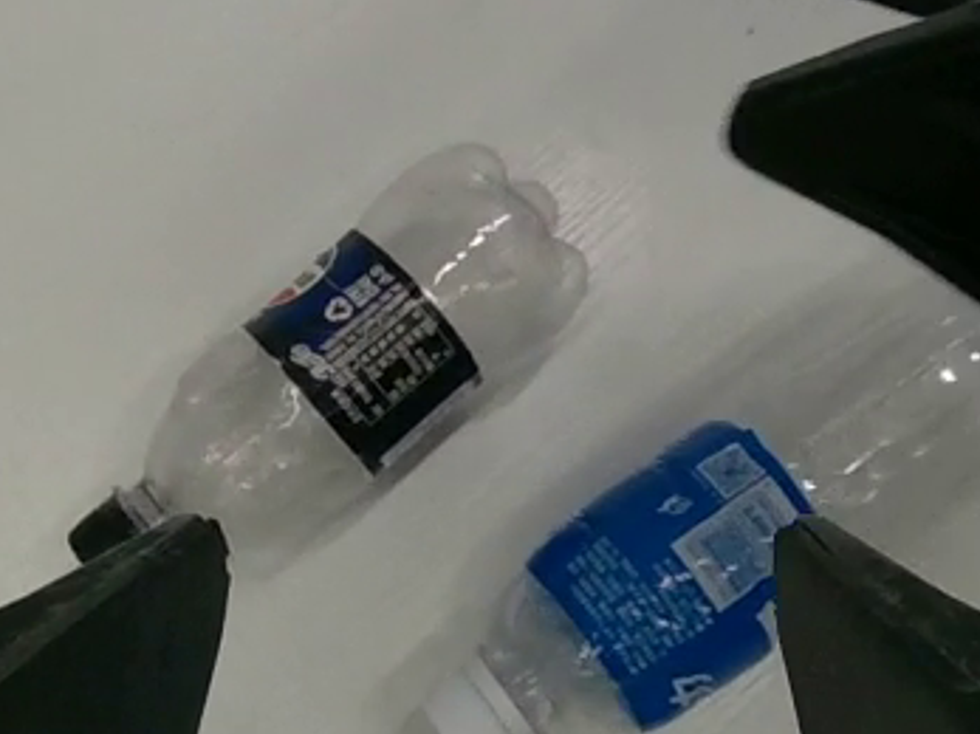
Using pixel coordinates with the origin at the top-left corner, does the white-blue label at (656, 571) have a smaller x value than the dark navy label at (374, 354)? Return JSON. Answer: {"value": "no"}
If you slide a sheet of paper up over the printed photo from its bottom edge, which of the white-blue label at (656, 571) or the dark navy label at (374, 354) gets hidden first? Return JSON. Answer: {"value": "the white-blue label"}
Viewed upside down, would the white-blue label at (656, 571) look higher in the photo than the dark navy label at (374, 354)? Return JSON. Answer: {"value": "yes"}
